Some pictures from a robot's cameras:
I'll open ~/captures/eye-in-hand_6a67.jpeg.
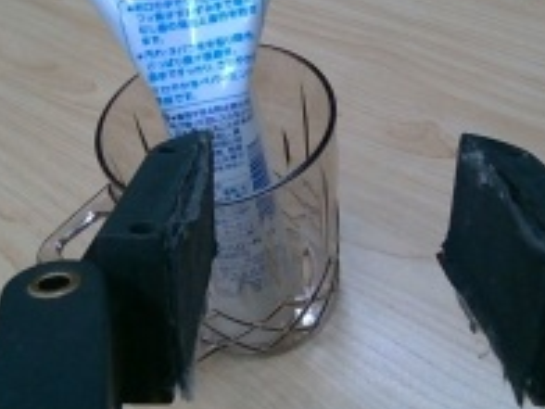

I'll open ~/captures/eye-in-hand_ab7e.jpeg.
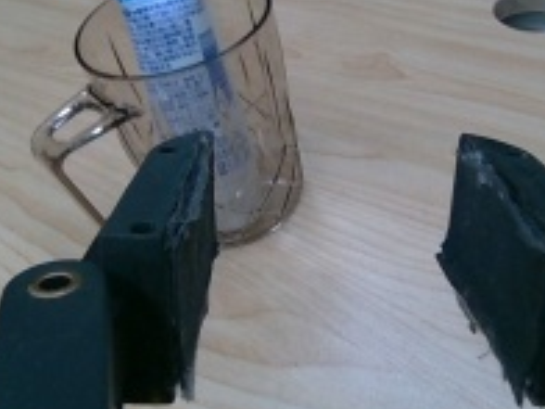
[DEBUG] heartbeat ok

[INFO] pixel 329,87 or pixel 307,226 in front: Pixel 307,226.
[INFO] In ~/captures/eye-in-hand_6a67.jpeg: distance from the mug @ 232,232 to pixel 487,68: 0.227m.
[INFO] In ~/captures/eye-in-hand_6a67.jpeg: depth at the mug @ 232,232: 0.184m.
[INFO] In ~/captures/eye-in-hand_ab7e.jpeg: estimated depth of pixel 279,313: 0.250m.
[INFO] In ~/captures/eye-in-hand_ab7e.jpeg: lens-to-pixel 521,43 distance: 0.335m.
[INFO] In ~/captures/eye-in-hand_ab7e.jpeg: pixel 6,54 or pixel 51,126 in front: Pixel 51,126.
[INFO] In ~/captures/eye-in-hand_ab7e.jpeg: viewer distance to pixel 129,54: 0.248m.
